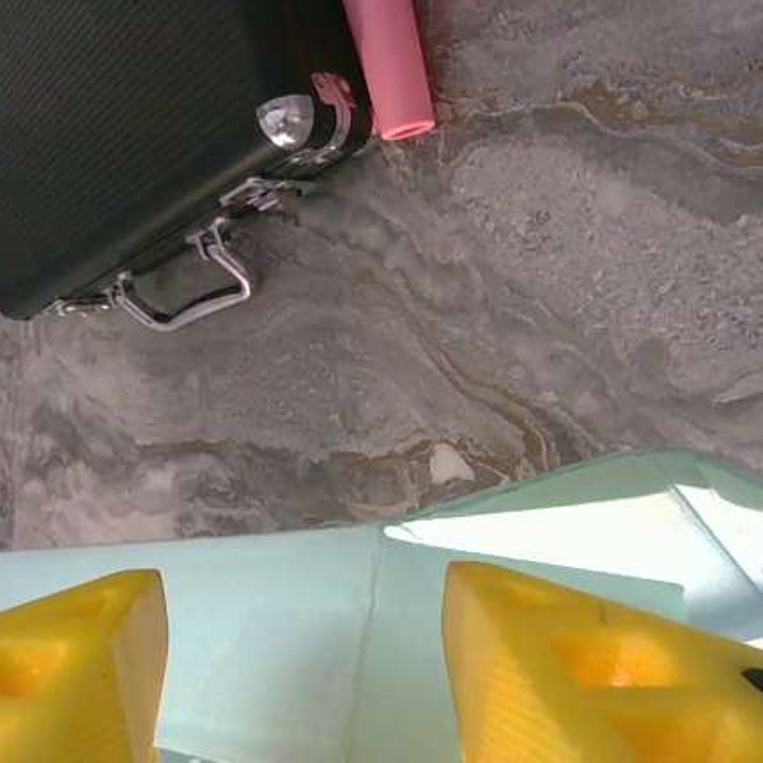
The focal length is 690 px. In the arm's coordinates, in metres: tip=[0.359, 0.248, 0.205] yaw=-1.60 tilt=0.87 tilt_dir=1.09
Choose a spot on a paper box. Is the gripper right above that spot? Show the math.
Paper box: at (296, 624)
Where the gripper would land: (727, 400)
Gap right in the image ≈ -0.033 m
Gap up in the image ≈ -0.026 m
Image right, in the arm's axes = (cos(yaw), sin(yaw)) = (cos(-1.60), sin(-1.60)) = (-0.029, -1.000)
Image up, in the arm's axes = (-sin(yaw), cos(yaw)) = (1.000, -0.029)
Move = gap right × image right + gap up × image up = -0.033 × (-0.029, -1.000) + (-0.026) × (1.000, -0.029) = (-0.025, 0.034) m
Target = tip + move = (0.359, 0.248) + (-0.025, 0.034) = (0.334, 0.282) m
Length of the move = √((-0.025)² + 0.034²) = 0.042 m
Lined up (within 0.02 m)? 0.042 ≥ 0.02, so no
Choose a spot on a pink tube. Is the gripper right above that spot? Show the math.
Pink tube: at (376, 20)
Where the gripper would land: (727, 400)
Gap right in the image ≈ -0.114 m
Gap up in the image ≈ 0.139 m
Image right, in the arm's axes = (cos(yaw), sin(yaw)) = (cos(-1.60), sin(-1.60)) = (-0.029, -1.000)
Image up, in the arm's axes = (-sin(yaw), cos(yaw)) = (1.000, -0.029)
Move = gap right × image right + gap up × image up = -0.114 × (-0.029, -1.000) + 0.139 × (1.000, -0.029) = (0.142, 0.110) m
Target = tip + move = (0.359, 0.248) + (0.142, 0.110) = (0.501, 0.358) m
Length of the move = √(0.142² + 0.110²) = 0.180 m
Lined up (within 0.02 m)? 0.180 ≥ 0.02, so no
